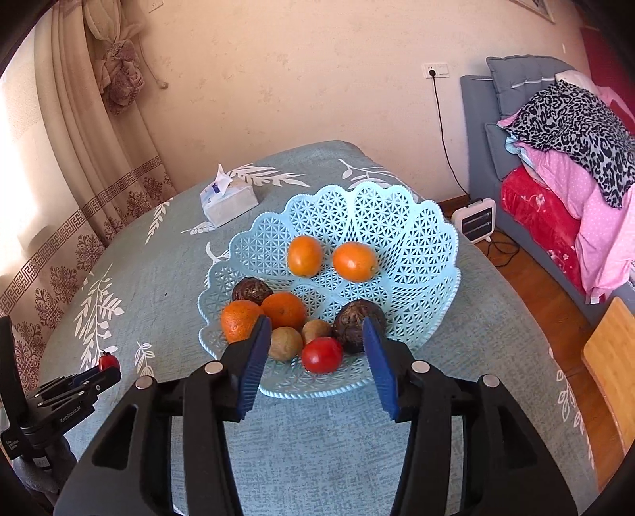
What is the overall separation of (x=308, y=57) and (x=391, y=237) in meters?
1.12

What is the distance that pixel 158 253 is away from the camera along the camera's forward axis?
0.41 meters

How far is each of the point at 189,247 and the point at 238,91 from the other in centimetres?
94.2

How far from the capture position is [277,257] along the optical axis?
0.27 metres

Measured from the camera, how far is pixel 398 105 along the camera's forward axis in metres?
1.03

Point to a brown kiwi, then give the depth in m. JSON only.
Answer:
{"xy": [284, 343], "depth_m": 0.163}

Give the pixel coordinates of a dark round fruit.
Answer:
(357, 321)

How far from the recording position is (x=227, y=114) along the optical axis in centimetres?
96.5

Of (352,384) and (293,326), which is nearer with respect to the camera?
(352,384)

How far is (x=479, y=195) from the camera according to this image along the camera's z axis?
48.68 inches

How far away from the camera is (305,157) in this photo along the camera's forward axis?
518 mm

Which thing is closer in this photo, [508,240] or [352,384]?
[352,384]

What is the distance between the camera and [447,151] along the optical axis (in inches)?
47.25

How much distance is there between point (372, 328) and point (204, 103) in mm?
1250

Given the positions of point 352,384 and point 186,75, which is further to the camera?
point 186,75

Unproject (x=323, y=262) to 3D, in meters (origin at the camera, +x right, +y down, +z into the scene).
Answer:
(0.009, 0.002, 0.255)

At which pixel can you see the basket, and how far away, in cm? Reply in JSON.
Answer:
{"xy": [417, 238], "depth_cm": 19.9}

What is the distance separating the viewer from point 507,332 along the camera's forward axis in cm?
13.2

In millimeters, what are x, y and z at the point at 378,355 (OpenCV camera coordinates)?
(25, 37, 87)

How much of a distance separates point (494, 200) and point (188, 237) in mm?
1483
